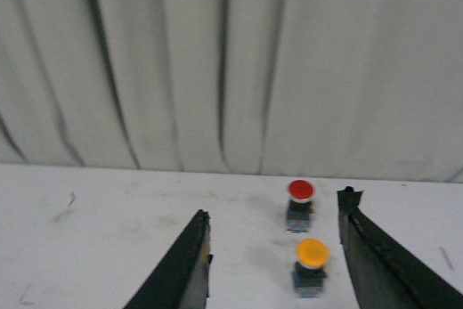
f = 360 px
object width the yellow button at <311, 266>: 3.7 cm
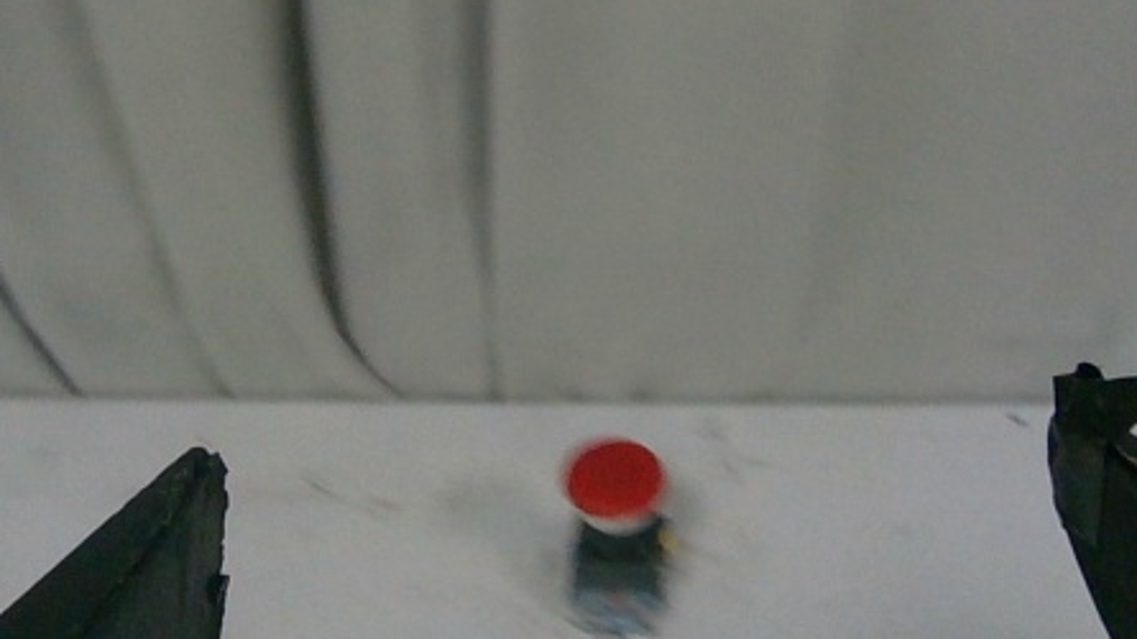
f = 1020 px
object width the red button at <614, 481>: 3.7 cm
